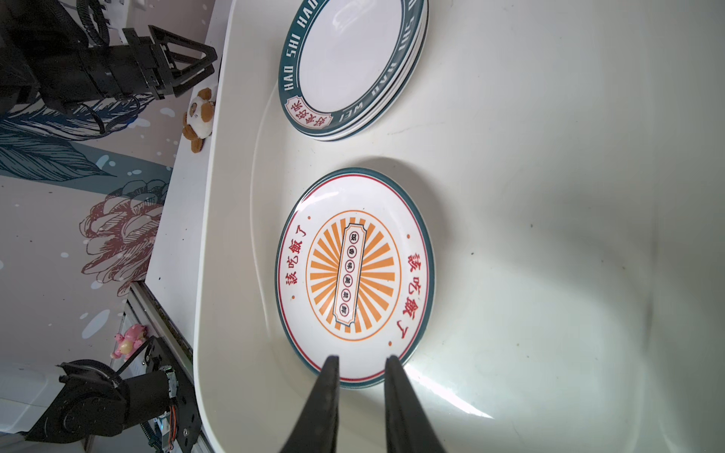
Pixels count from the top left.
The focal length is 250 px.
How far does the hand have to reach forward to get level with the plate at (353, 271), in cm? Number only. 13.2
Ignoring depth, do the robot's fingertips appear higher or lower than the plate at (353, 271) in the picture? lower
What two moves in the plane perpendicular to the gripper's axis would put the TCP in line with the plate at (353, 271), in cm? 0.5 to the left and 5.8 down
